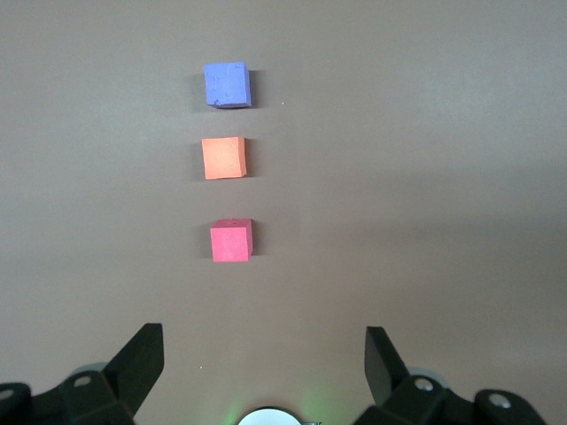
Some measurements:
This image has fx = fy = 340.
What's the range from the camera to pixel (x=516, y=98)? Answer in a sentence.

The depth is 56.4 cm.

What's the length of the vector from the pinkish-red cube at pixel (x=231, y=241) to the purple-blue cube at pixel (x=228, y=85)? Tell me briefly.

~24.4 cm

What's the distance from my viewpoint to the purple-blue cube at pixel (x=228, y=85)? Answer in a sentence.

That's 51.6 cm.

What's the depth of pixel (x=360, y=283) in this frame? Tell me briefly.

64.0 cm from the camera.

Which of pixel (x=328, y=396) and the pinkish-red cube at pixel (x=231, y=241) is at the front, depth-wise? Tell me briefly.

The pinkish-red cube at pixel (x=231, y=241).

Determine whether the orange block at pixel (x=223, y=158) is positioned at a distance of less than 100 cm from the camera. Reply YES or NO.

YES

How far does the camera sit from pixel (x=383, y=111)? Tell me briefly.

57.3 cm.

